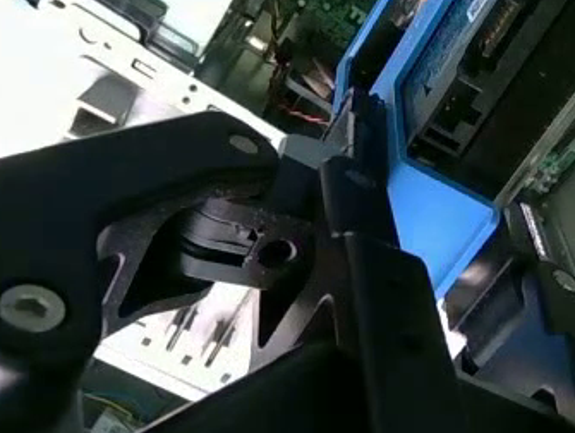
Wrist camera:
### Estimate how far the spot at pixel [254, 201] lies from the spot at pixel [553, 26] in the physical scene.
About 6.6 centimeters apart.

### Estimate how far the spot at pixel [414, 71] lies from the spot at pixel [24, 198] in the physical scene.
About 9.6 centimeters apart.

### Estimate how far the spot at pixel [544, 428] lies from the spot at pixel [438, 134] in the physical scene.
About 7.0 centimeters apart.

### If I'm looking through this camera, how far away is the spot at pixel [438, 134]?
13.8 centimeters, roughly.

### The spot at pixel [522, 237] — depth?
13.2 centimeters from the camera.

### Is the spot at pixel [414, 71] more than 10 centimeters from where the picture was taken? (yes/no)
Yes.

